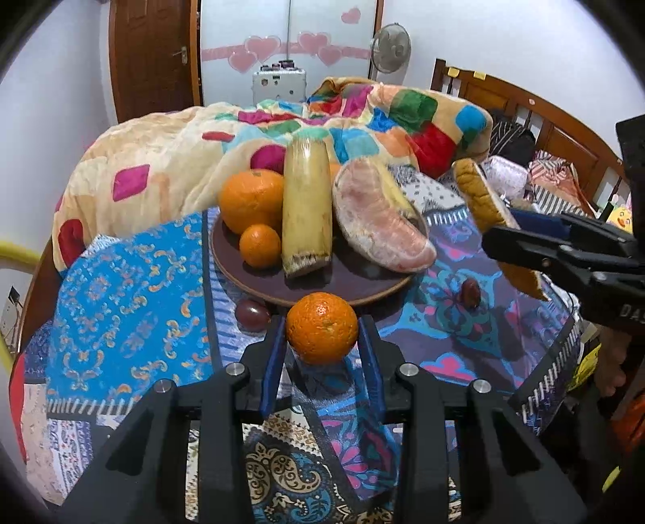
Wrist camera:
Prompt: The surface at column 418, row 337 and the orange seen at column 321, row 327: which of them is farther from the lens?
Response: surface at column 418, row 337

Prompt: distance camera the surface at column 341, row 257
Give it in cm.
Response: 20.3

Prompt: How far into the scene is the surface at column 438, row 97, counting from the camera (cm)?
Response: 53.5

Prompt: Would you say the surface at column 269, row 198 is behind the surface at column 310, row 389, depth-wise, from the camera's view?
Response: Yes

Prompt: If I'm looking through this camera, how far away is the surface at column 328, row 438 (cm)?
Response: 10.9

